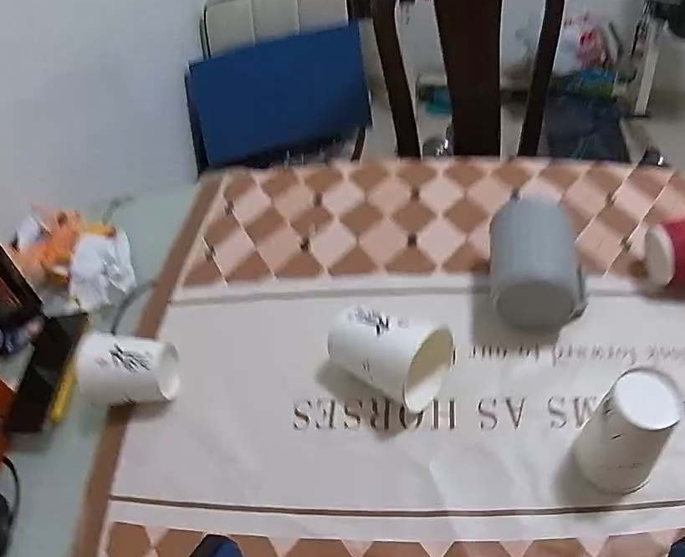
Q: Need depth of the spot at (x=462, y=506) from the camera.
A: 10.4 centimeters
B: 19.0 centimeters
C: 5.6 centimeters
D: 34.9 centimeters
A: D
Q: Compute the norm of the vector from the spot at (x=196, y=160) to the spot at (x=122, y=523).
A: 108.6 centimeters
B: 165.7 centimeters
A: A
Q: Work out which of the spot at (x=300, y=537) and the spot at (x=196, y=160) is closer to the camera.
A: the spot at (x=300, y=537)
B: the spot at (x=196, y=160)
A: A
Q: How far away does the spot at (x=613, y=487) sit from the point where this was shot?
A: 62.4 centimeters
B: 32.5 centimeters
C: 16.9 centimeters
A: B
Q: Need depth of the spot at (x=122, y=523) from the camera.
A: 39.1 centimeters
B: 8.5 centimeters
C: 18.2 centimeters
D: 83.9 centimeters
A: A
